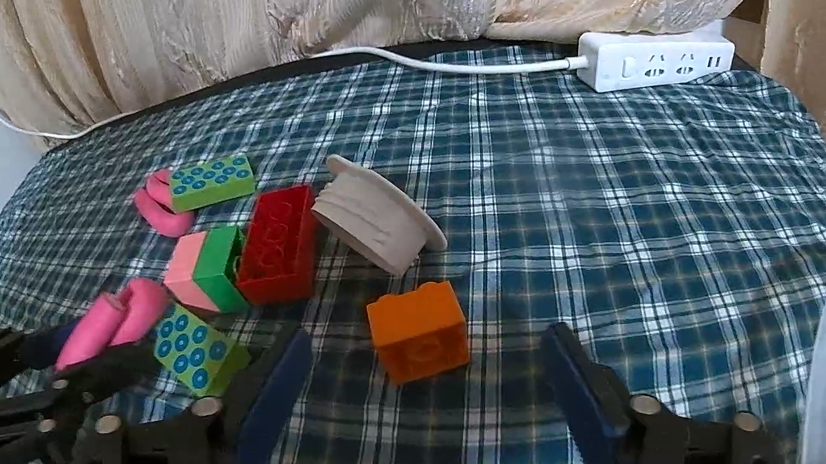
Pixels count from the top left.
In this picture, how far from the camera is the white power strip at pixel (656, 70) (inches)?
About 10.6 in

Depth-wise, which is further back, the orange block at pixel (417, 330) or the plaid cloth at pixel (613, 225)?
The plaid cloth

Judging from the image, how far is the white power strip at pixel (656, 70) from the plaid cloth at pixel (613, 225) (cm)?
About 19.2 cm

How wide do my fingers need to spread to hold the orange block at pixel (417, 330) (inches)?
About 1.3 in

